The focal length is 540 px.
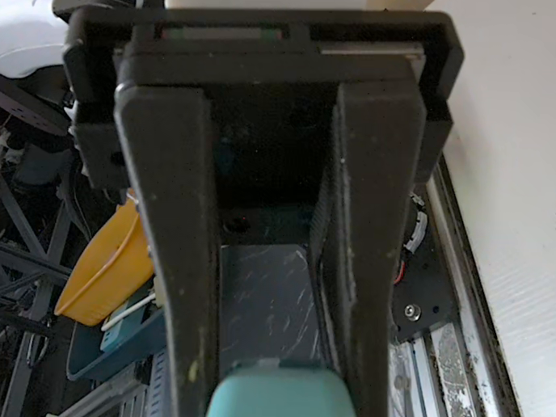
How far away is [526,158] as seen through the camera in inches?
17.60

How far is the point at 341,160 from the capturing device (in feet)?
0.408

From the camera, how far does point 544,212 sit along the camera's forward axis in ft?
1.369

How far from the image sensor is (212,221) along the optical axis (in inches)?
4.74

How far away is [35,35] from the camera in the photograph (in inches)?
11.26

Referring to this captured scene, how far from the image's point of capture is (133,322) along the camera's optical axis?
2.661 feet

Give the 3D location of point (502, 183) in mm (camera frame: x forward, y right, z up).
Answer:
(456, 187, 20)

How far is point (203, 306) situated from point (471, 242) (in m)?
0.389

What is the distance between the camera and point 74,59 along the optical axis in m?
0.139

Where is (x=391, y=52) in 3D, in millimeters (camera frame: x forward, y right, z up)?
(139, 29, 38)

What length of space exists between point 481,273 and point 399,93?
0.348 meters

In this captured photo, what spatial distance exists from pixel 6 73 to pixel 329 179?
26.2cm

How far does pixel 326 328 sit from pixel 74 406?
2.971 feet

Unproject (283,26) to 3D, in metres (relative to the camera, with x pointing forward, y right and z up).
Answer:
(0.136, 0.001, 0.043)

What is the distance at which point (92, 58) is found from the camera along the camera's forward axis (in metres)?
0.141

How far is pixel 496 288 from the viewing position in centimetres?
42.6
